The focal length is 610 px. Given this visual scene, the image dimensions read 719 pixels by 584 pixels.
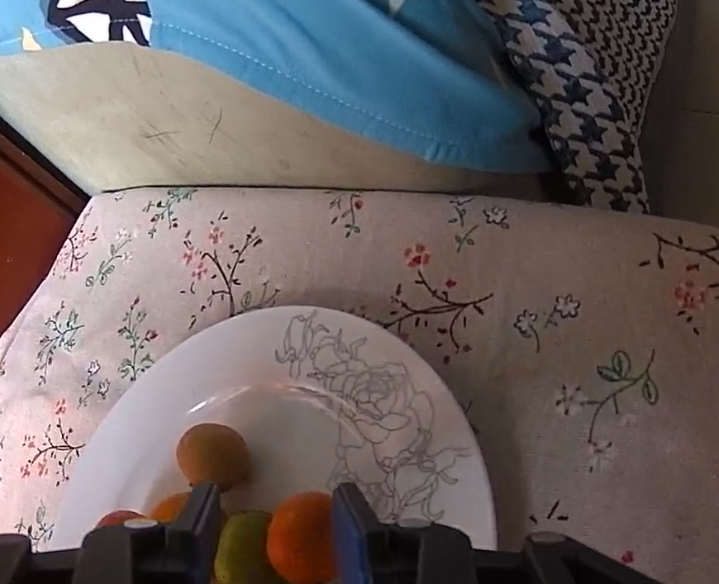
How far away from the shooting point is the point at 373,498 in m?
0.196

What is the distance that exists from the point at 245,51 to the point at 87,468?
0.645ft

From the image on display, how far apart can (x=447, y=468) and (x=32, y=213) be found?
14.05 inches

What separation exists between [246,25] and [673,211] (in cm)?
51.2

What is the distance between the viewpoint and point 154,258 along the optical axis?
33.3cm

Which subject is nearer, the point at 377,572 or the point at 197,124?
the point at 377,572

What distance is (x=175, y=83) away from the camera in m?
0.260

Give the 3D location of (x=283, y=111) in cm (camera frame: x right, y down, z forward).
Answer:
(-2.9, -7.5, 24.6)

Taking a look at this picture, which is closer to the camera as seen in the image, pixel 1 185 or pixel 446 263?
pixel 446 263

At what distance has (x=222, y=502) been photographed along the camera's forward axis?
0.728ft

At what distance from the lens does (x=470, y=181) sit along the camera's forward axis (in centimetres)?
25.0

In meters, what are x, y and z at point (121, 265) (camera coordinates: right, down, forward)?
(-0.141, -0.018, 0.349)

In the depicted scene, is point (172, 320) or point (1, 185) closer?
point (172, 320)

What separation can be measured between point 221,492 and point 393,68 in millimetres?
165

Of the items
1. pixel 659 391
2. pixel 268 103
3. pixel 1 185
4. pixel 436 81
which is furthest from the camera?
pixel 1 185

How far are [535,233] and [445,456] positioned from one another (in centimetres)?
8.9

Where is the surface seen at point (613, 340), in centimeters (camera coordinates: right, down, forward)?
(8.3, 1.4, 18.7)

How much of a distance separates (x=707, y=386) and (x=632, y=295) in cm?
4.0

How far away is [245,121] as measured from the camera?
265 mm

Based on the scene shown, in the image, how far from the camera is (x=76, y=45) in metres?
0.256

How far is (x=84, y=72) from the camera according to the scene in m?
0.277

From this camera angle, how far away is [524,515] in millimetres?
173

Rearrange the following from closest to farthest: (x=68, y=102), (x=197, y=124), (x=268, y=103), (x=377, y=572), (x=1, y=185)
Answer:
(x=377, y=572) < (x=268, y=103) < (x=197, y=124) < (x=68, y=102) < (x=1, y=185)
